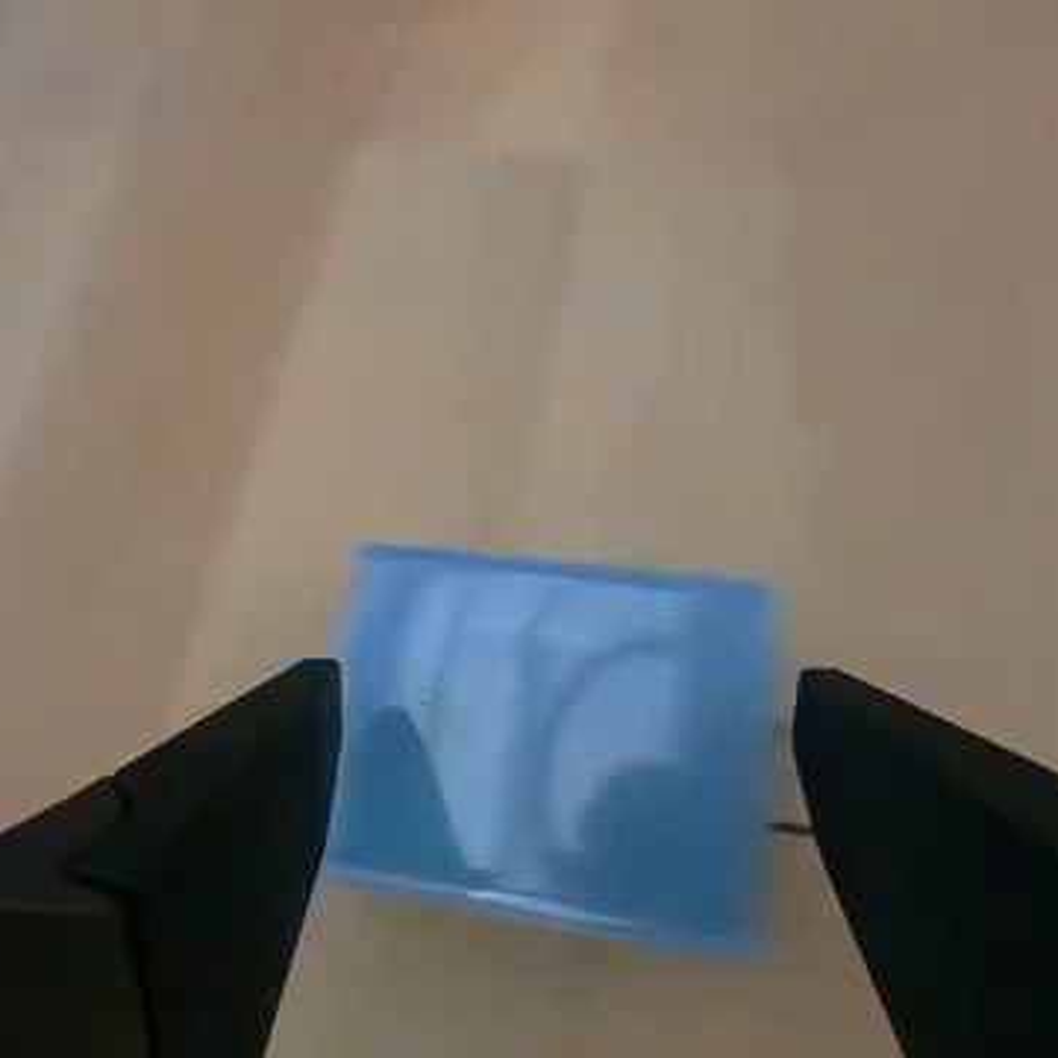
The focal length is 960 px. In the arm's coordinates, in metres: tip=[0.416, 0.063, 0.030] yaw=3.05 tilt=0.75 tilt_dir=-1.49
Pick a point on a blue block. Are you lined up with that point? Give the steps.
Blue block: at (551, 739)
Where the gripper would land if lowered vertically: (568, 714)
Error right in the picture: about -0.002 m
Error up in the picture: about -0.002 m
Picture right, in the arm's axes = (cos(yaw), sin(yaw)) = (cos(3.05), sin(3.05)) = (-0.996, 0.091)
Picture up, in the arm's axes = (-sin(yaw), cos(yaw)) = (-0.091, -0.996)
Move = error right * picture right + error up * picture up = -0.002 * (-0.996, 0.091) + (-0.002) * (-0.091, -0.996) = (0.002, 0.002) m
Target = tip + move = (0.416, 0.063) + (0.002, 0.002) = (0.418, 0.065) m
Length of the move = sqrt(0.002^2 + 0.002^2) = 0.003 m
Lined up (within 0.02 m)? 0.003 < 0.02, so yes
